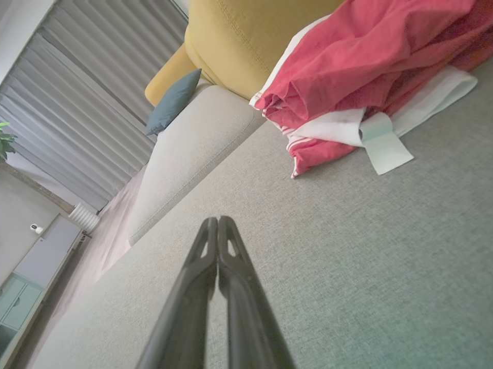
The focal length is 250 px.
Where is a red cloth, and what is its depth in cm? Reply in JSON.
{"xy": [362, 62], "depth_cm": 17.6}
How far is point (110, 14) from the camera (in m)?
3.053
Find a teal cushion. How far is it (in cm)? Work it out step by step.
Pixel: (172, 104)
Edges: (148, 135), (198, 69)
Apparent span = √((198 - 148)² + (135 - 69)²) = 83 px
Physical span ≈ 58.4 cm
Distance from the camera = focal length × physical span / apparent span = 250 × 58.4 / 83 = 175.9 cm
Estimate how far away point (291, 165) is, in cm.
27.1
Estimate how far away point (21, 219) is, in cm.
290.9
